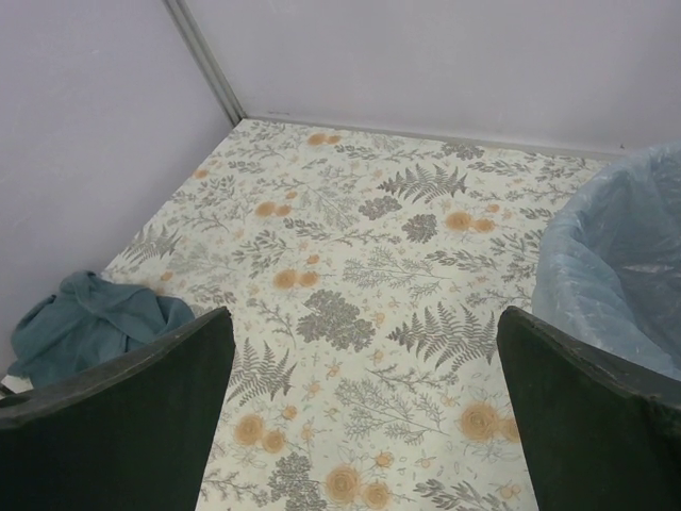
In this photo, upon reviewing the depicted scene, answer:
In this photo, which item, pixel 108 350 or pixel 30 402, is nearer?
pixel 30 402

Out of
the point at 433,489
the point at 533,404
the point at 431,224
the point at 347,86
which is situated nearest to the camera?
the point at 533,404

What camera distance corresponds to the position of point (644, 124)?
655 millimetres

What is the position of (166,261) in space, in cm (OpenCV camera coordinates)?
(-31.3, 1.1, 85.0)

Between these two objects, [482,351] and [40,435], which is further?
[482,351]

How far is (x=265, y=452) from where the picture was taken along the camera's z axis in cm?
57.0

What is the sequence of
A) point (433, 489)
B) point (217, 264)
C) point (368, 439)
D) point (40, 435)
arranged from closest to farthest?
point (40, 435) → point (433, 489) → point (368, 439) → point (217, 264)

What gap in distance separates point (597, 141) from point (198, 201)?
73.6cm

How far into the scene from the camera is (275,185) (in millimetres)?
899

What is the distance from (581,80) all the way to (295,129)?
0.571 meters

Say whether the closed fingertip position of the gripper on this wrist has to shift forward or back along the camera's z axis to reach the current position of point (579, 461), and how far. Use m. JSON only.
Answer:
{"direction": "back", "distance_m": 0.060}

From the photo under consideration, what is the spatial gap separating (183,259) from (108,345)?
0.667 feet

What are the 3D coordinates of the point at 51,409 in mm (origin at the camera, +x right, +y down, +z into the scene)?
(-44, 23, 72)

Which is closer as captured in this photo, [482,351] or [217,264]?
[482,351]

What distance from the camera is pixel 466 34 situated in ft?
2.261

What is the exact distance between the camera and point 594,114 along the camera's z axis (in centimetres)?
68.4

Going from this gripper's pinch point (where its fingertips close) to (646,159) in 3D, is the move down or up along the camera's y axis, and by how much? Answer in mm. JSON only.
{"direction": "up", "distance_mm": 94}

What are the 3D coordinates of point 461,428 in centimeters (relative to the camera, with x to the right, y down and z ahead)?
(13.9, 19.9, 51.8)

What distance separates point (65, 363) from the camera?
73.0 centimetres

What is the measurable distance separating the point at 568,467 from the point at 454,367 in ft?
1.608

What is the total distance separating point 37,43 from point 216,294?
489mm

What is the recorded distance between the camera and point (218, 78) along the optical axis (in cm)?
104.1

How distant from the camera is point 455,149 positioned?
32.15 inches

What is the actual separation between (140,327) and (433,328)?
435mm

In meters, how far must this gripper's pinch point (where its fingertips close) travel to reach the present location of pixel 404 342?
0.476

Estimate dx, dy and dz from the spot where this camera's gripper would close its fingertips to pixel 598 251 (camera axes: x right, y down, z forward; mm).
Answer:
(196, -23, 202)

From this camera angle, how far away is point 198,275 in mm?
804
